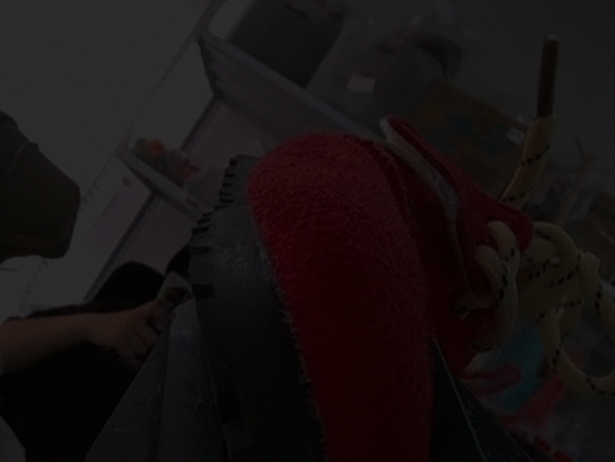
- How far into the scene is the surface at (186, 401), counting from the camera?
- about 67 mm
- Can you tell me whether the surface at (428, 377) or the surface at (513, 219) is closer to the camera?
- the surface at (428, 377)
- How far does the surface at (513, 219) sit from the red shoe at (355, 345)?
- about 67 mm
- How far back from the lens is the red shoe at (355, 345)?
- about 62 mm
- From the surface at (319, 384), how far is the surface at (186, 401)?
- about 15 mm
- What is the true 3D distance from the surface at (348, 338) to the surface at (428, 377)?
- about 9 mm
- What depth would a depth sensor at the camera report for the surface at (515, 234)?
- about 120 mm
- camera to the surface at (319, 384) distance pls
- about 60 mm
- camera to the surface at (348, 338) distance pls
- about 62 mm
